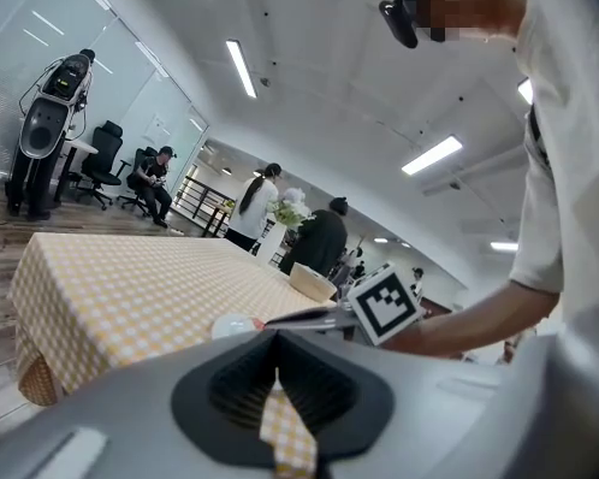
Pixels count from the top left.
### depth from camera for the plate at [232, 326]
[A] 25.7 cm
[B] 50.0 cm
A

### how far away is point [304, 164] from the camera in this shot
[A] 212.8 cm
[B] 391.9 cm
B

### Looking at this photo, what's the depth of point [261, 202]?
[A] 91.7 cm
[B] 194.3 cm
B

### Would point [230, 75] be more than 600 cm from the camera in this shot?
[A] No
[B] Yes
A

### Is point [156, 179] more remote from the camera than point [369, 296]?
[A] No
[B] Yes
B

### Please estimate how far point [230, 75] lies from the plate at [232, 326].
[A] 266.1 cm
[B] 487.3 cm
B

